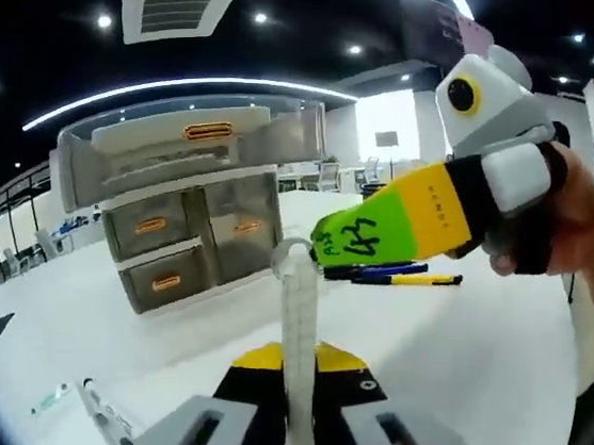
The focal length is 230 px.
What distance separates point (354, 148) from the camera? Reply in plain English.
From where the picture was taken, point (354, 148) is about 5.31 m away.
What's the range from the camera to point (219, 62)? Reply in plain English.
From where the picture was taken, point (219, 62) is about 2.78 m away.
Is the camera more than 3 m away from point (294, 184)? Return a boolean.
True
